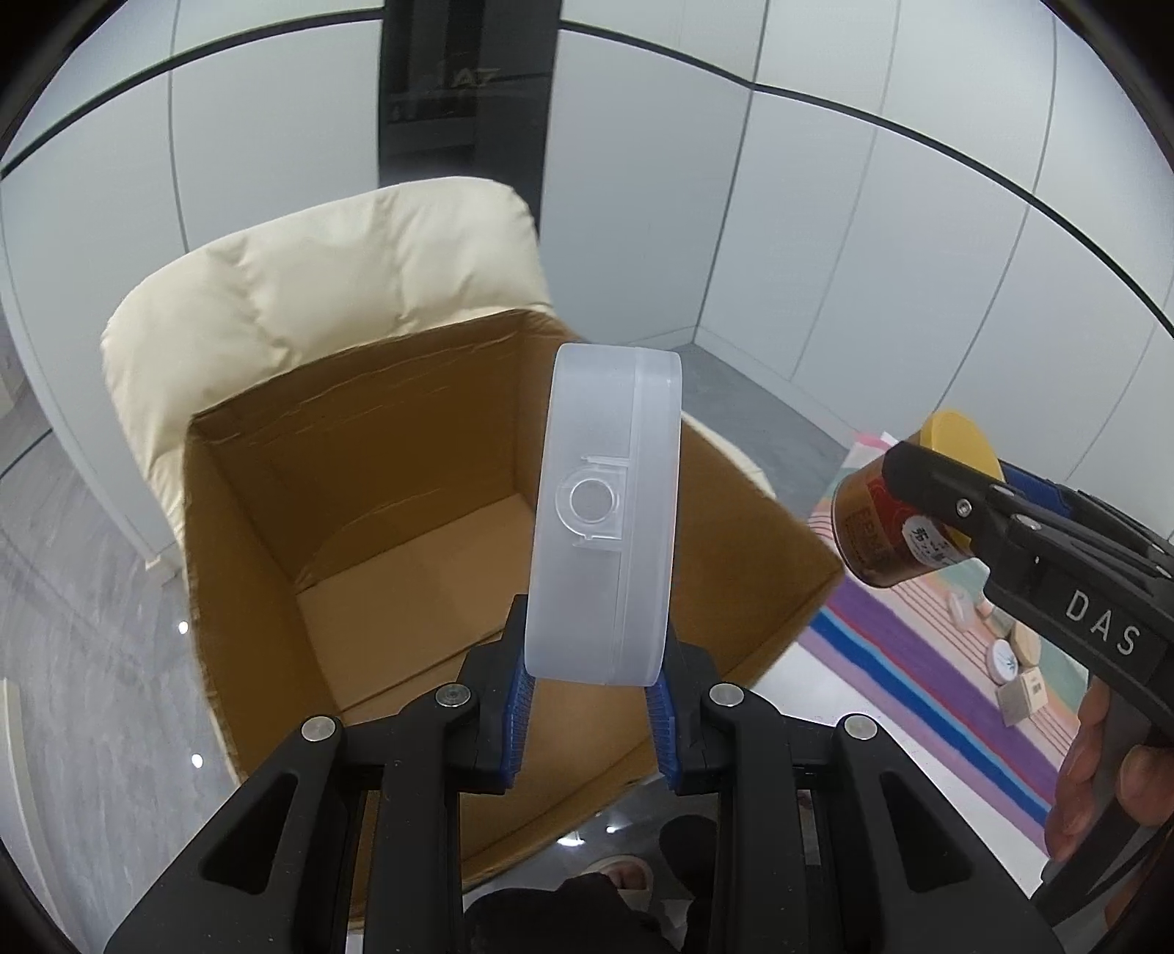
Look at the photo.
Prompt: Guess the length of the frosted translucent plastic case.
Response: About 0.072 m.

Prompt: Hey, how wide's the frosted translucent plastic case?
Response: About 0.028 m.

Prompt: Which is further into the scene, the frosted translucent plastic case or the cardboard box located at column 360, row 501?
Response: The cardboard box.

